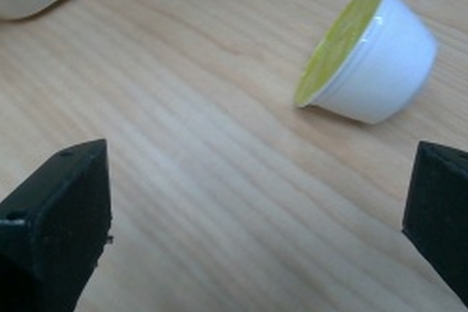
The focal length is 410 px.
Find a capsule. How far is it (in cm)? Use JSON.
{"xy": [365, 55], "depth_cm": 13.2}
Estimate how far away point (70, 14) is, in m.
0.19
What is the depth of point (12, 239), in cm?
6.3
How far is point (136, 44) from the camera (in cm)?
17.9
